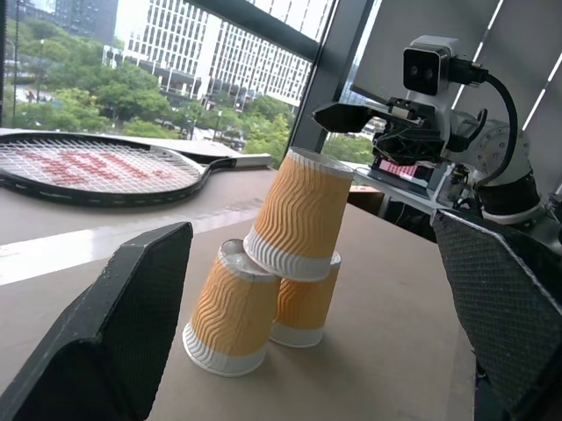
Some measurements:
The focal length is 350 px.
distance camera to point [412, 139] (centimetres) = 32.6
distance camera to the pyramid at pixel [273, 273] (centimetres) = 25.7
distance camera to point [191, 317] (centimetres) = 28.2
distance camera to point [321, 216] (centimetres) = 25.0
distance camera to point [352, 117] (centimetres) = 35.4
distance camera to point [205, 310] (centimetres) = 26.0
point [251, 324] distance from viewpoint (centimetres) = 25.7
